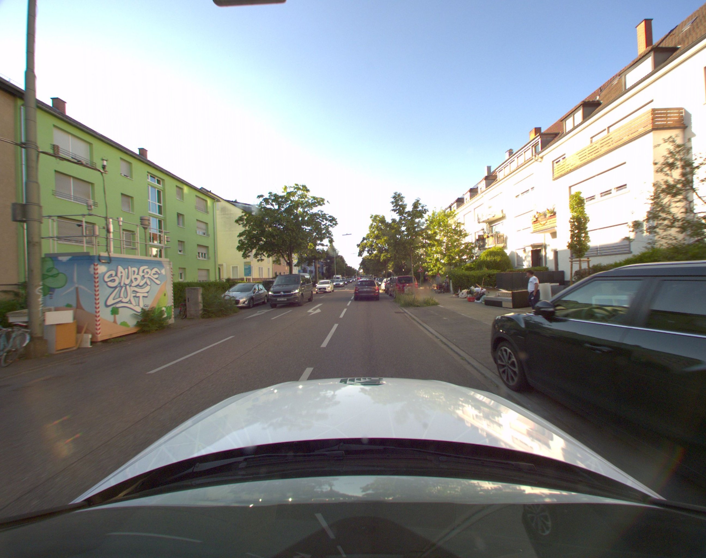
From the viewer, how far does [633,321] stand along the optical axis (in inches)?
78.6

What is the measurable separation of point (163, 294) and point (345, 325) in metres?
6.69

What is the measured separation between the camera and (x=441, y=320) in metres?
9.13

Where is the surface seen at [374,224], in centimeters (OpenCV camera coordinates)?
(225, -720, 3655)

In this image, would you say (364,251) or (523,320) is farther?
(364,251)

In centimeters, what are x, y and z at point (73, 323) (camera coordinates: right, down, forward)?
(-719, 114, 669)

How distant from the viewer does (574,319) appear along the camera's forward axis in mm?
2529

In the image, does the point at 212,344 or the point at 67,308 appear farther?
the point at 67,308

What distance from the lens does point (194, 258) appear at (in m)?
28.9

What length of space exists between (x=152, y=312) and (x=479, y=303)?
44.8 feet

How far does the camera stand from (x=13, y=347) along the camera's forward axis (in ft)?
19.3

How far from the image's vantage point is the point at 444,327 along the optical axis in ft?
25.8

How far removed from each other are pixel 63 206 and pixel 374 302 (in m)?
20.1

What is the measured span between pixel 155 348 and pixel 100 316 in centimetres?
216

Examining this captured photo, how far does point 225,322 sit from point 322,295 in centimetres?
1609

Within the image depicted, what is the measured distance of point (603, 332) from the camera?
218 centimetres

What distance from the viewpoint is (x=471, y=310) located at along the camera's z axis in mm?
11046

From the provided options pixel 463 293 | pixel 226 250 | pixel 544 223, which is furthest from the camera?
pixel 226 250

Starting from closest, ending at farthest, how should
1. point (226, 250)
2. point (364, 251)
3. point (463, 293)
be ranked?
point (463, 293) → point (364, 251) → point (226, 250)

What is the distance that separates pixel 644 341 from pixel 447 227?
2850 centimetres

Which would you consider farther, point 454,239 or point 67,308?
point 454,239

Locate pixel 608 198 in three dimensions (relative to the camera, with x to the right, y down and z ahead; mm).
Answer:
(13109, -4061, 13831)

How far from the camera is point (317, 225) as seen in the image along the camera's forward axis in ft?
79.8
